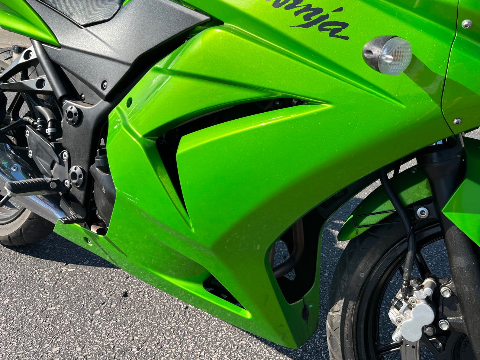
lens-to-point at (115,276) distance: 1.95 metres
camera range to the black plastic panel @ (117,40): 1.43 metres
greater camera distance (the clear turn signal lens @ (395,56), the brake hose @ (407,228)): The brake hose
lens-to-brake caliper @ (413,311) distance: 1.25 metres
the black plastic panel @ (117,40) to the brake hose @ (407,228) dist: 0.69 metres
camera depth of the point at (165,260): 1.45 metres
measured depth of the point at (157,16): 1.34 metres
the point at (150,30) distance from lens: 1.36 metres
